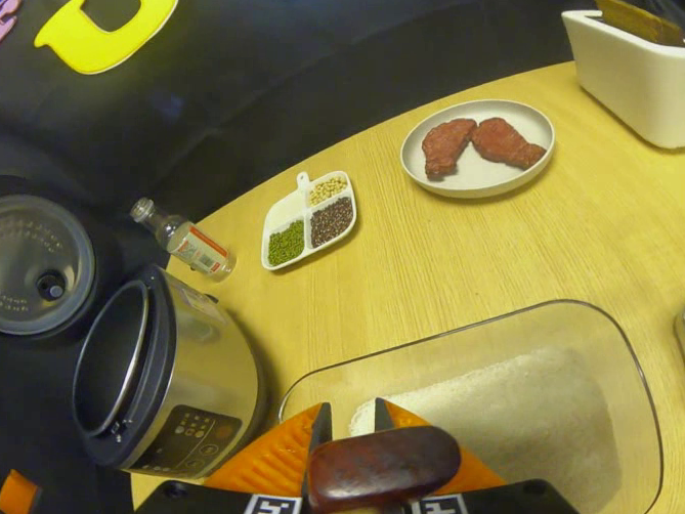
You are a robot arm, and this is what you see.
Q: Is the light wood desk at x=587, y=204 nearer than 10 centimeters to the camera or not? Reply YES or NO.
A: NO
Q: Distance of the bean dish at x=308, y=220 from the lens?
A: Roughly 48.8 centimeters
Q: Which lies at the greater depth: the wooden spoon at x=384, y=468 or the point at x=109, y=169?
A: The point at x=109, y=169
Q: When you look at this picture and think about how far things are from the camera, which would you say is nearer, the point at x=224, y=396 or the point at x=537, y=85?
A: The point at x=224, y=396
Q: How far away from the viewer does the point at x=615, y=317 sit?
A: Roughly 19.9 centimeters
